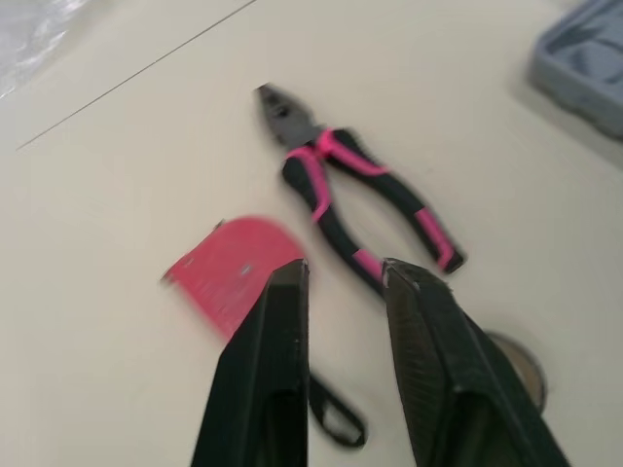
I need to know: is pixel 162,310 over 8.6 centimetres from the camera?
Yes

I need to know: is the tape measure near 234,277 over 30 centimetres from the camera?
No

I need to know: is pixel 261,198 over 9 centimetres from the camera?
Yes

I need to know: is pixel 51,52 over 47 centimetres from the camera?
No

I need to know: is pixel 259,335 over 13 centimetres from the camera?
No

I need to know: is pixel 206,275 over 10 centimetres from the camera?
Yes

